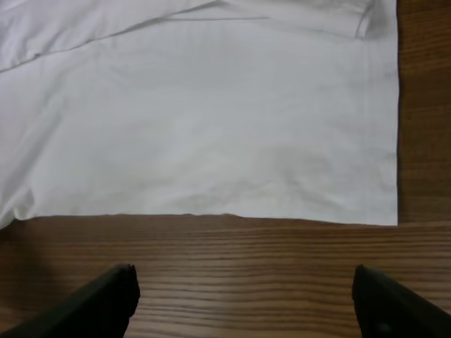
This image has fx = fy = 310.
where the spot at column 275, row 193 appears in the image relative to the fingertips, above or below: Above
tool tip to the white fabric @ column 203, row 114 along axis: 21.4 cm
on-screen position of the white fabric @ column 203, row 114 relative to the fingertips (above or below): Above
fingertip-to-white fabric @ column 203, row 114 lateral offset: Left: 4.1 cm
